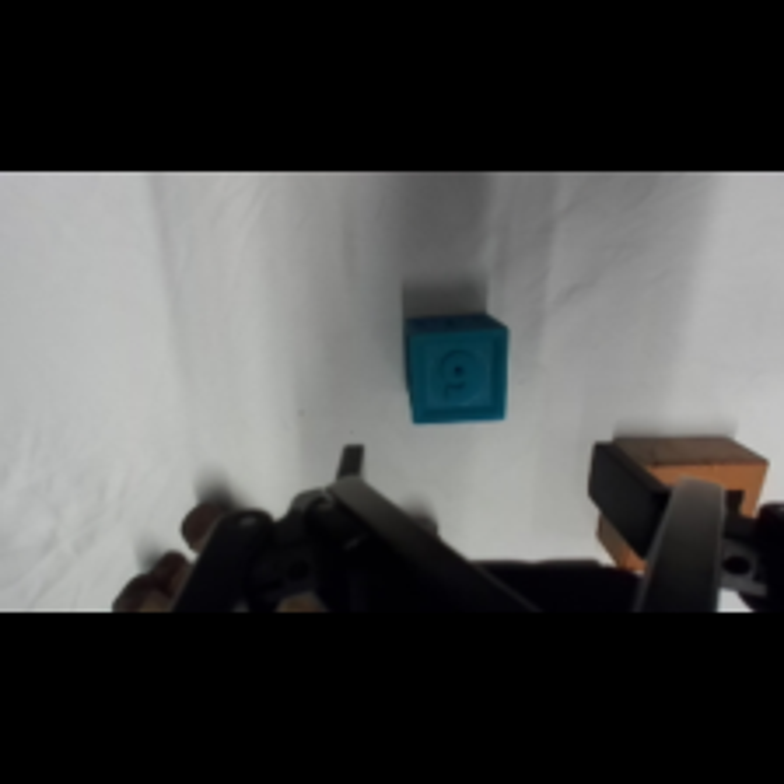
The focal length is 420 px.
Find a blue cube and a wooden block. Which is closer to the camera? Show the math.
Blue cube: at (456, 365), depth ~ 24.7 cm
Wooden block: at (729, 463), depth ~ 27.6 cm
Comparison: 24.7 < 27.6
Answer: blue cube
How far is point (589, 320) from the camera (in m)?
0.285
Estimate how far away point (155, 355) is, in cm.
29.1
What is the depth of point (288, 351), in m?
0.291
